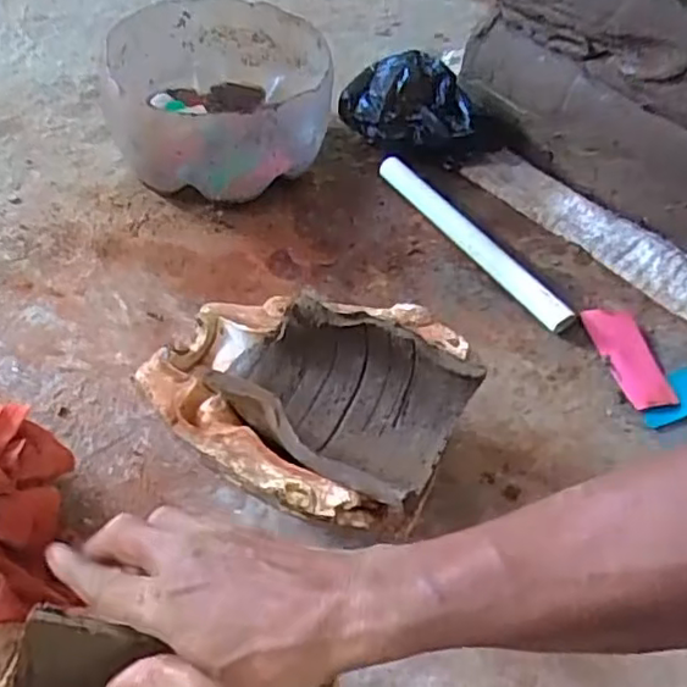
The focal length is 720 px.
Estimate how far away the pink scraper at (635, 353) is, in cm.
65.2
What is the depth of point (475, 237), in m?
0.722
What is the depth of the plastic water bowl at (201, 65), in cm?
79.2
